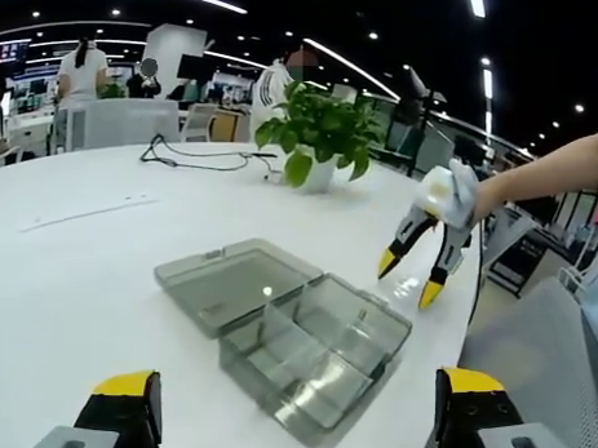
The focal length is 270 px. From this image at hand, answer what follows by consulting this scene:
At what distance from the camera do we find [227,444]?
14.2 cm

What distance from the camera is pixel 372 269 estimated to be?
1.443ft

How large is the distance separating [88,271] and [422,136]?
2304 millimetres

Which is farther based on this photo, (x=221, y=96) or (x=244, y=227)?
(x=221, y=96)

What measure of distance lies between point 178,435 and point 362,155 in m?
0.699

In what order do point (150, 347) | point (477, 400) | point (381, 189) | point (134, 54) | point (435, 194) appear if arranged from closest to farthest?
point (477, 400), point (150, 347), point (435, 194), point (381, 189), point (134, 54)

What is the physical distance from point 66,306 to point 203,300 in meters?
0.162

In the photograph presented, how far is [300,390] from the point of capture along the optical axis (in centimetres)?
20.3

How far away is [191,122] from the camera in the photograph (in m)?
2.599

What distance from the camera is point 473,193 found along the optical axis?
25.9 centimetres

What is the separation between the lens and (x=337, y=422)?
13.8cm

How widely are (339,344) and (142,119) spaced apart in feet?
3.792

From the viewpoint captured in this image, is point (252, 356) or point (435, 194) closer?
point (252, 356)

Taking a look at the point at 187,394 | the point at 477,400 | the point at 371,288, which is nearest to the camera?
the point at 477,400

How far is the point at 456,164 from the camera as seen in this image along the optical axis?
271mm

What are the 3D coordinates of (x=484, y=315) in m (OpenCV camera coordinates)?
(1.422, 0.652, 1.630)

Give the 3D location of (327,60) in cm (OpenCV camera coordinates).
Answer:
(55.4, -324.2, 464.1)

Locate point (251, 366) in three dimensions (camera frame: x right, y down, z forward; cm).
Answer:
(-3.3, 9.8, 16.9)

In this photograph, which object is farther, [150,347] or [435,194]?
[435,194]

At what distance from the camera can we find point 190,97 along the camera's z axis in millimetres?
3417

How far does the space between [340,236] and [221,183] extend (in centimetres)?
32.6

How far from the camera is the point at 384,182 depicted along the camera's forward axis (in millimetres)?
1263

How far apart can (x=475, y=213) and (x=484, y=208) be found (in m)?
0.024
